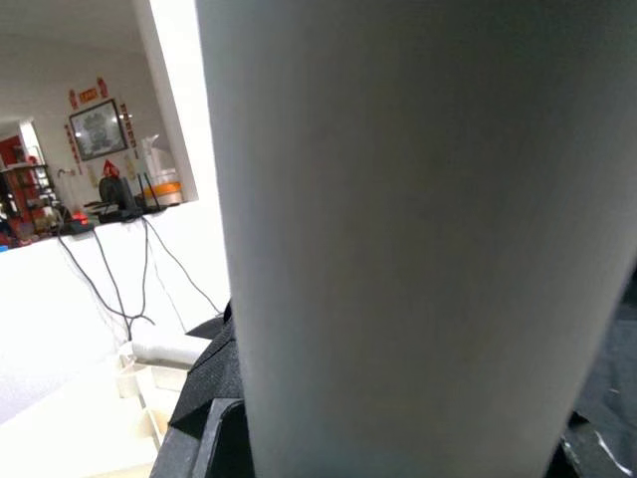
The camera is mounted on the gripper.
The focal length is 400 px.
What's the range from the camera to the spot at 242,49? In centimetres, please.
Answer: 4.2 centimetres
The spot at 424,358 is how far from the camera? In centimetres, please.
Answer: 4.8 centimetres
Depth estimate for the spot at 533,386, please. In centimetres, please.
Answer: 5.3 centimetres
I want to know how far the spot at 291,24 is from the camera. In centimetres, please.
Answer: 3.8 centimetres
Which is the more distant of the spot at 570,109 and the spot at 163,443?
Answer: the spot at 163,443
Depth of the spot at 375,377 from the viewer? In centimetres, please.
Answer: 5.1 centimetres
